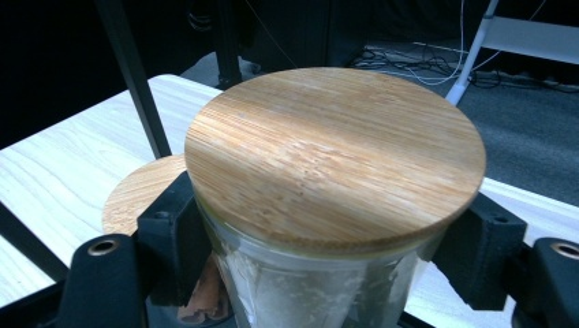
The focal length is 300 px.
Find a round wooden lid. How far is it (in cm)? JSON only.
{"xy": [335, 156], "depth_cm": 6.2}
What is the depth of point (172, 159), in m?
0.166
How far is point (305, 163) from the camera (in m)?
0.060
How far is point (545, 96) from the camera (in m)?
1.608
